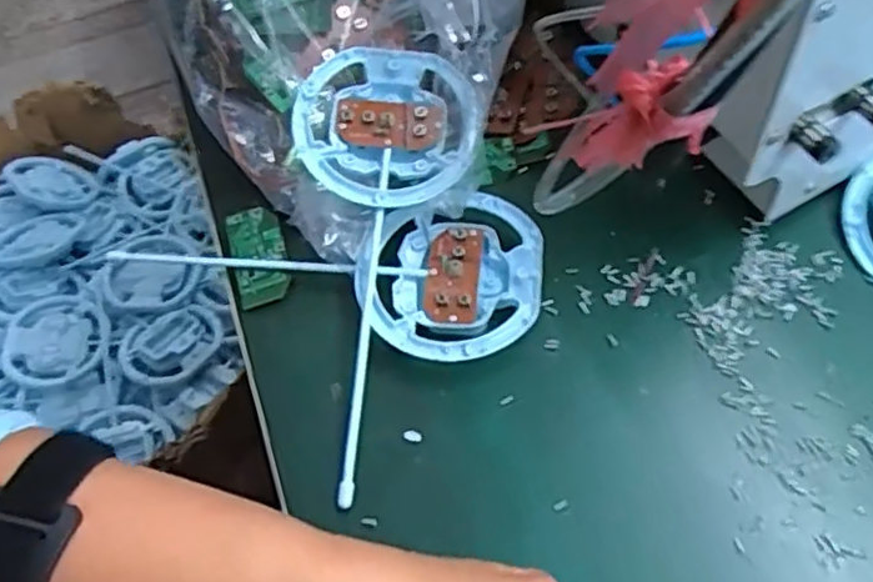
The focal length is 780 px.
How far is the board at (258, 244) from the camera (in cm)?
45.1
